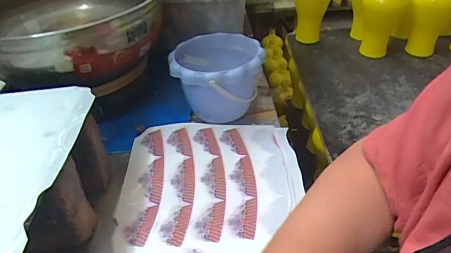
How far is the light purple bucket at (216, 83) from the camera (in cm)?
62.5
